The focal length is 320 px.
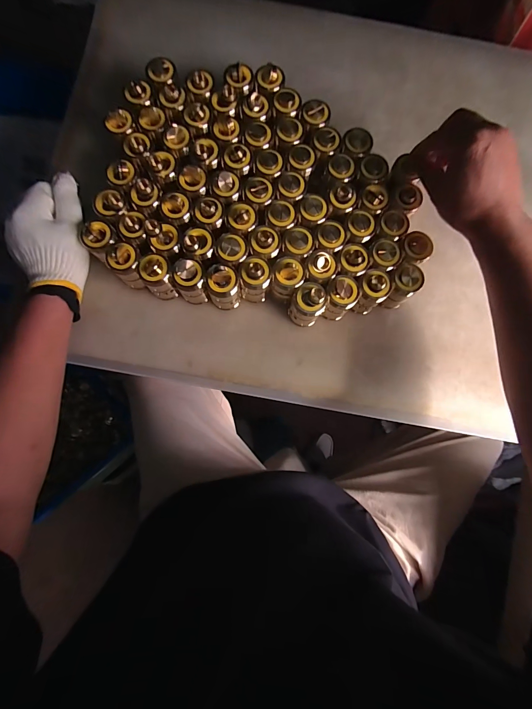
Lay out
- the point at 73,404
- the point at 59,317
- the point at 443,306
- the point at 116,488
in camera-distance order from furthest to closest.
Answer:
the point at 116,488, the point at 73,404, the point at 443,306, the point at 59,317

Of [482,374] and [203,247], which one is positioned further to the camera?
[482,374]

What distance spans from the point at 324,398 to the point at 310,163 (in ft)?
0.96

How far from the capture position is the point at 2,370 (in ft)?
0.99

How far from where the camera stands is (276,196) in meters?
0.39

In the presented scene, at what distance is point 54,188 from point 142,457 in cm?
40.4

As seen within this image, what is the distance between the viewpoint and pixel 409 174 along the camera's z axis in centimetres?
39.4

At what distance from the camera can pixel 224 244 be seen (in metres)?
0.37

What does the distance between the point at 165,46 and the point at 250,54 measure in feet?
0.42

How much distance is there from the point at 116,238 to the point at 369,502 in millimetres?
540

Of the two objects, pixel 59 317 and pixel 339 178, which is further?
pixel 339 178

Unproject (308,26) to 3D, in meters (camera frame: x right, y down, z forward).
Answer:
(0.063, -0.484, 0.475)

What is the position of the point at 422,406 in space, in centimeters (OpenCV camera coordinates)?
(20.4, 6.8, 42.1)

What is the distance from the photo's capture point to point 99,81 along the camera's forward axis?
453 mm

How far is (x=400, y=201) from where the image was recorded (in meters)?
0.39

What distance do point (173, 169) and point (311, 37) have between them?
311mm

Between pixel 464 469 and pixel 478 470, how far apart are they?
0.95 inches

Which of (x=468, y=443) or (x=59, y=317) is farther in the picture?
(x=468, y=443)

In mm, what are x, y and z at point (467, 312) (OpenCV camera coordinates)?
(276, -57, 442)

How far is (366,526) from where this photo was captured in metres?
0.48

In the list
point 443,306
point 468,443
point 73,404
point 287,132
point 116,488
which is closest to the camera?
point 287,132

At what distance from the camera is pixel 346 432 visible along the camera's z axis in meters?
0.99

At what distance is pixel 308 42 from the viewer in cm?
47.1
